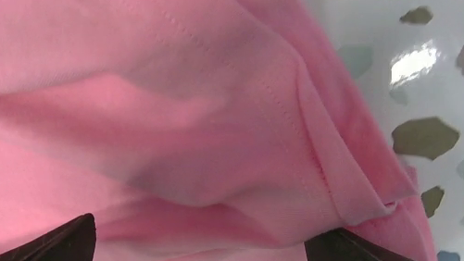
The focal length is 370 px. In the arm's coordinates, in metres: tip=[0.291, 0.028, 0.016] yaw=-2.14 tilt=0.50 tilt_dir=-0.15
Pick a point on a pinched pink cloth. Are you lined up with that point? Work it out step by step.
Pinched pink cloth: pixel (161, 93)
Where the gripper would land: (199, 223)
Error right in the image ~ -0.015 m
Error up in the image ~ 0.052 m
Image right, in the arm's axes = (cos(yaw), sin(yaw)) = (cos(-2.14), sin(-2.14)) = (-0.539, -0.842)
Image up, in the arm's axes = (-sin(yaw), cos(yaw)) = (0.842, -0.539)
Move = error right * image right + error up * image up = -0.015 * (-0.539, -0.842) + 0.052 * (0.842, -0.539) = (0.052, -0.015) m
New position = tip + move = (0.291, 0.028) + (0.052, -0.015) = (0.343, 0.013) m
Distance to move = sqrt(0.052**2 + (-0.015)**2) = 0.054 m
Lined up (within 0.02 m)? 0.054 >= 0.02, so no
